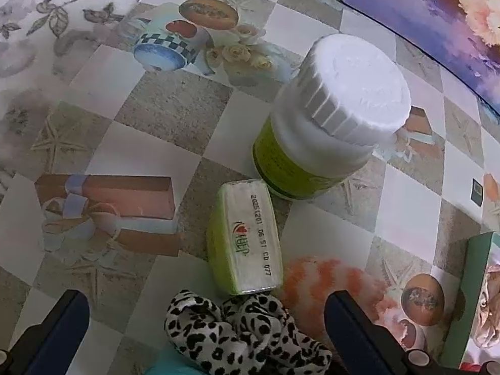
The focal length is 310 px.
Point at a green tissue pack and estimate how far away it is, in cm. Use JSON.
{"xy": [245, 238], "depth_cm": 12.6}
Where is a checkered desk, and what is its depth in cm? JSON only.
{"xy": [155, 113], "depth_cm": 20.6}
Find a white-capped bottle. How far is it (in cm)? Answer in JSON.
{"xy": [333, 118], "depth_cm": 10.9}
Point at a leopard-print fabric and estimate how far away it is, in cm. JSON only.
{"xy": [251, 340], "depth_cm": 11.5}
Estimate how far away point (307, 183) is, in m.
0.158
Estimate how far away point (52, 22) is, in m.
0.224
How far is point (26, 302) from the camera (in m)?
0.168
